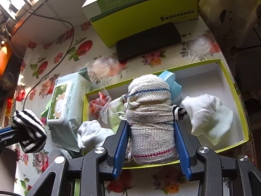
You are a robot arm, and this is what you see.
Q1. open gripper how much for the rolled beige woven cloth @ column 150, row 115? Report lengths in millimeters. Digits only.
A1. 38

Q2. Depth of the box @ column 242, row 113 from the viewer? Report lengths in millimeters. Digits only.
A2. 174

